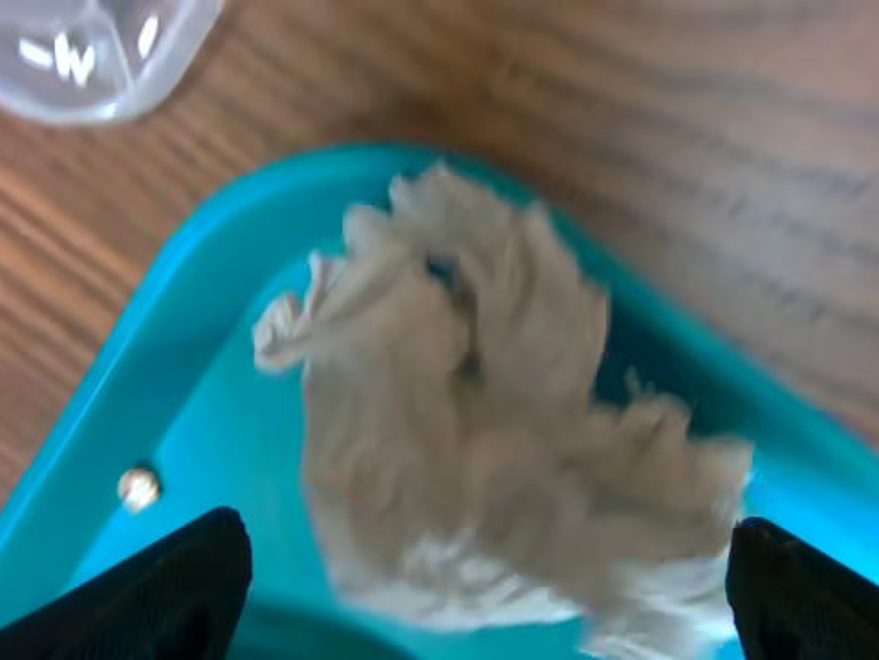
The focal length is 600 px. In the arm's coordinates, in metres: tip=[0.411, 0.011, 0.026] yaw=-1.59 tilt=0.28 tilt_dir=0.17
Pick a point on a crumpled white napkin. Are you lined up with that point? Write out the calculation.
Crumpled white napkin: pixel (489, 422)
Spot straight below the gripper: (487, 524)
Offset right in the image ≈ 0.000 m
Offset up in the image ≈ 0.017 m
Image right, in the arm's axes = (cos(yaw), sin(yaw)) = (cos(-1.59), sin(-1.59)) = (-0.019, -1.000)
Image up, in the arm's axes = (-sin(yaw), cos(yaw)) = (1.000, -0.019)
Move = offset right × image right + offset up × image up = 0.000 × (-0.019, -1.000) + 0.017 × (1.000, -0.019) = (0.017, 0.000) m
New position = tip + move = (0.411, 0.011) + (0.017, 0.000) = (0.428, 0.011) m
Distance to move = √(0.017² + 0.000²) = 0.017 m
Lined up (within 0.02 m)? 0.017 < 0.02, so yes
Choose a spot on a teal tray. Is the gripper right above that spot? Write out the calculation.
Teal tray: pixel (178, 481)
Spot straight below the gripper: (487, 524)
Offset right in the image ≈ -0.069 m
Offset up in the image ≈ -0.006 m, ignoring height (the point only appears above the landing spot because of the viewpoint)
Image right, in the arm's axes = (cos(yaw), sin(yaw)) = (cos(-1.59), sin(-1.59)) = (-0.019, -1.000)
Image up, in the arm's axes = (-sin(yaw), cos(yaw)) = (1.000, -0.019)
Move = offset right × image right + offset up × image up = -0.069 × (-0.019, -1.000) + (-0.006) × (1.000, -0.019) = (-0.005, 0.069) m
New position = tip + move = (0.411, 0.011) + (-0.005, 0.069) = (0.406, 0.080) m
Distance to move = √((-0.005)² + 0.069²) = 0.069 m
Lined up (within 0.02 m)? 0.069 ≥ 0.02, so no
